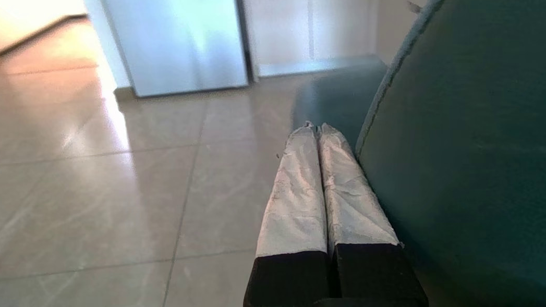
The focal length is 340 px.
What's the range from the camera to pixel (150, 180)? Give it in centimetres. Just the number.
122.9

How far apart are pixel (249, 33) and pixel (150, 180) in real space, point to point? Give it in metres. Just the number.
0.901

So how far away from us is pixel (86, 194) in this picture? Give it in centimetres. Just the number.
119.2

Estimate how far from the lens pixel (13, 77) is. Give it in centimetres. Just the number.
218.8

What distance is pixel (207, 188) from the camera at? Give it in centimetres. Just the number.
116.6

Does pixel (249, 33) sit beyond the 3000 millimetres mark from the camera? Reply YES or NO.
NO

